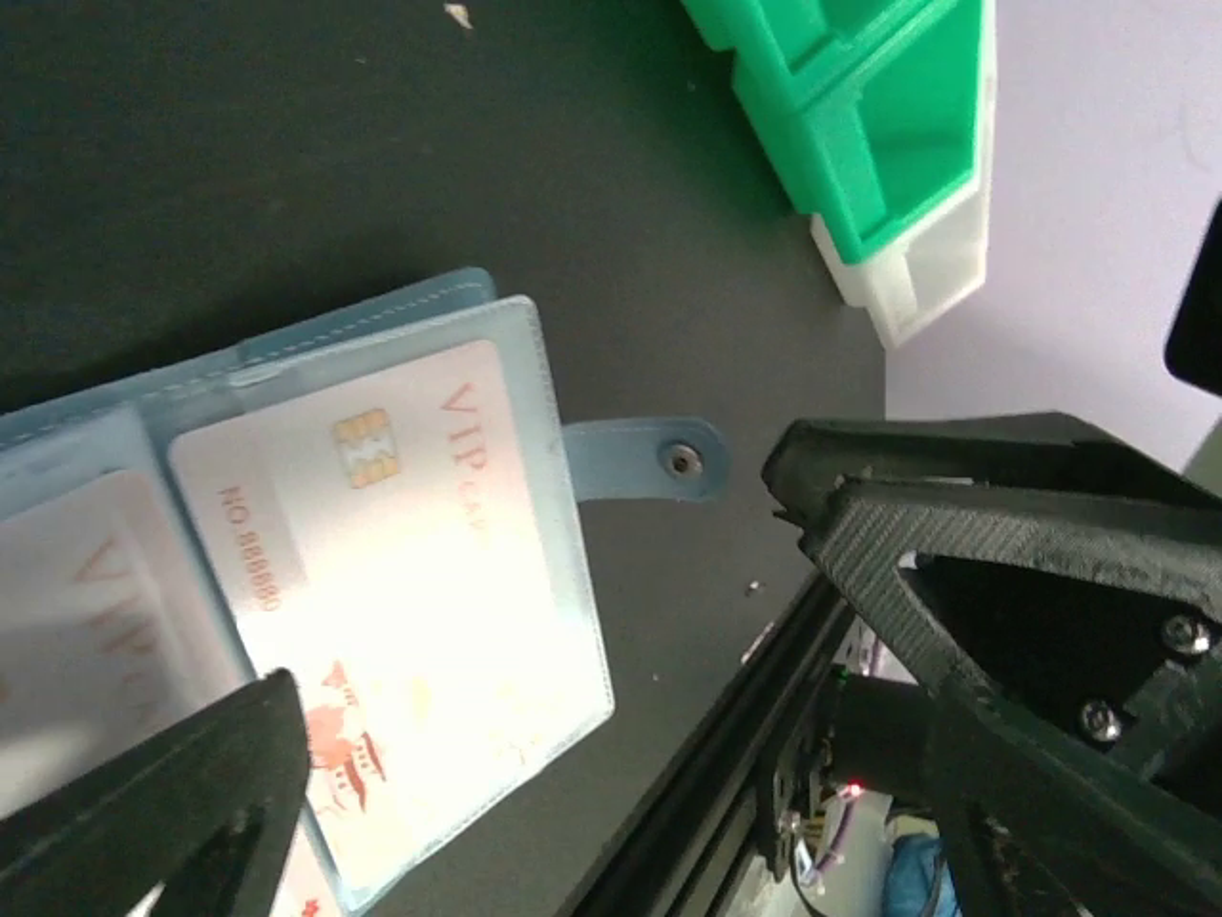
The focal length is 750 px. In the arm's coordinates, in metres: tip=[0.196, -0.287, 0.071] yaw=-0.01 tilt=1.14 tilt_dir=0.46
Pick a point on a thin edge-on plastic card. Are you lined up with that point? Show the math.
Thin edge-on plastic card: pixel (384, 511)
Spot straight below the gripper: (358, 672)
Error right in the image ~ 0.002 m
Error up in the image ~ 0.026 m
Image right, in the arm's axes = (cos(yaw), sin(yaw)) = (cos(-0.01), sin(-0.01)) = (1.000, -0.010)
Image up, in the arm's axes = (-sin(yaw), cos(yaw)) = (0.010, 1.000)
Move = error right * image right + error up * image up = 0.002 * (1.000, -0.010) + 0.026 * (0.010, 1.000) = (0.002, 0.026) m
Target = tip + move = (0.196, -0.287) + (0.002, 0.026) = (0.198, -0.261) m
Distance to move = sqrt(0.002**2 + 0.026**2) = 0.026 m
Lined up (within 0.02 m)? 0.026 >= 0.02, so no
